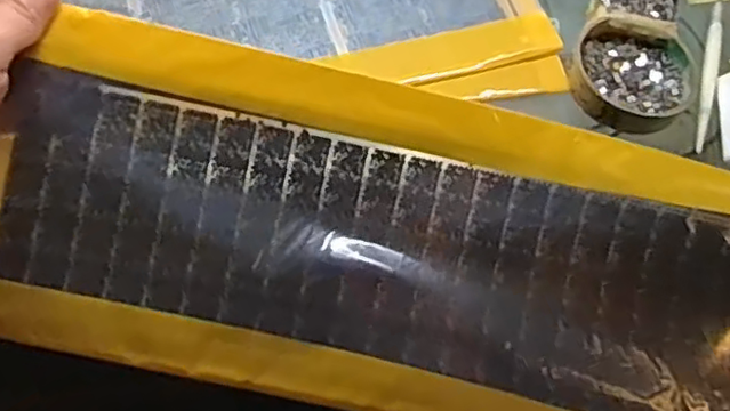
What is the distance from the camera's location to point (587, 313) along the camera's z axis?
13.58 inches

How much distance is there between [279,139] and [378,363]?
0.377 feet

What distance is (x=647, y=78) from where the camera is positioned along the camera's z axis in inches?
19.06

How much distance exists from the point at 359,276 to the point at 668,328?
0.152 m

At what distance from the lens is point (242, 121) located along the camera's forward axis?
330 mm

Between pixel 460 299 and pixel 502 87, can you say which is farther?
pixel 502 87

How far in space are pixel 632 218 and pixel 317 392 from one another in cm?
17.1

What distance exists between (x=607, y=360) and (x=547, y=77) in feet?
0.700

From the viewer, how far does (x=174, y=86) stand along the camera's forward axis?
12.67 inches

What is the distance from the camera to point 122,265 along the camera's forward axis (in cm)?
33.3

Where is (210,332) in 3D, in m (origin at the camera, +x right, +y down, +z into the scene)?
(-0.071, 0.059, 0.337)

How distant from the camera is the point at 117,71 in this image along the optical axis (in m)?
0.322

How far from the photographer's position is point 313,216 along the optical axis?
0.337 m

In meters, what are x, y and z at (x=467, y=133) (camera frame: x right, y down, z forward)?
(0.049, -0.034, 0.336)

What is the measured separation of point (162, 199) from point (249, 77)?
0.069 m

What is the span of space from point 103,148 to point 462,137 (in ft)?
0.542

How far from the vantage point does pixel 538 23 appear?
0.498m

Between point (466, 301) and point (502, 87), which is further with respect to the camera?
point (502, 87)

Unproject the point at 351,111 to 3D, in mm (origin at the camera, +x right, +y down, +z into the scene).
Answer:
(-6, -44, 334)

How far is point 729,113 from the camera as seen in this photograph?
0.475 metres
